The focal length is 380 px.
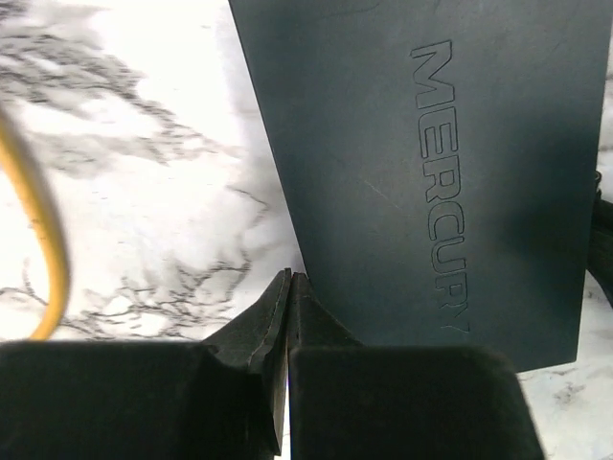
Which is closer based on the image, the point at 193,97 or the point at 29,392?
the point at 29,392

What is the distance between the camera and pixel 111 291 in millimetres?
161

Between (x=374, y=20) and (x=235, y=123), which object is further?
(x=235, y=123)

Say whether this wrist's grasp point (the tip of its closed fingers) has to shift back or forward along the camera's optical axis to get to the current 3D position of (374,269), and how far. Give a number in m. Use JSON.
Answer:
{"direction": "back", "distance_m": 0.018}

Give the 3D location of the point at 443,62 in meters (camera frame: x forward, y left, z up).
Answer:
(0.103, -0.037, 0.047)

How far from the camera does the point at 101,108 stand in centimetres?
12.9

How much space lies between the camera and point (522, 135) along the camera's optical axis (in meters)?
0.11

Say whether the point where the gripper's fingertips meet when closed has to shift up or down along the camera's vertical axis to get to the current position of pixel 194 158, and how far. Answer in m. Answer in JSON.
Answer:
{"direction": "up", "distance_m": 0.047}

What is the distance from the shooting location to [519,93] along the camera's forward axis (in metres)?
0.11

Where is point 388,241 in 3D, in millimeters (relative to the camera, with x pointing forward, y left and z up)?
(127, -27, -3)

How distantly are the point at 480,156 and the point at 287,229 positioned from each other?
7.5 cm

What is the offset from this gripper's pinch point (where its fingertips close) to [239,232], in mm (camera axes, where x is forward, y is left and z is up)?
(2, 22, 20)

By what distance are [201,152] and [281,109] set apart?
43 millimetres

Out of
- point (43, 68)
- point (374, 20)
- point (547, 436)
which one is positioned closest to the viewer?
point (374, 20)

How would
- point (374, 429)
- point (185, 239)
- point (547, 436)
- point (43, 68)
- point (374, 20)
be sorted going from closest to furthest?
point (374, 429) → point (374, 20) → point (43, 68) → point (185, 239) → point (547, 436)

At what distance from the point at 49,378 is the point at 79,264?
0.473 feet

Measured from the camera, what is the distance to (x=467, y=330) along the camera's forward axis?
145 millimetres

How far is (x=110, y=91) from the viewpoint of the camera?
126 mm

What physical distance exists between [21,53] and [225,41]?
66 millimetres

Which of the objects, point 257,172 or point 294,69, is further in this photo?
point 257,172

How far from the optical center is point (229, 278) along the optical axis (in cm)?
16.1

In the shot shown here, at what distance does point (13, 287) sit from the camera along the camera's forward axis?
15.8 cm

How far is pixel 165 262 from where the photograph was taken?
0.16 m

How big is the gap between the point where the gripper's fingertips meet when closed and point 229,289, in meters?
0.03

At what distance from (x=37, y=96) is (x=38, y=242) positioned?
0.06m

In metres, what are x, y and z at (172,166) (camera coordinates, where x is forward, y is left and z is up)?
(0.138, 0.050, 0.025)

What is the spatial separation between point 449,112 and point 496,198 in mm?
33
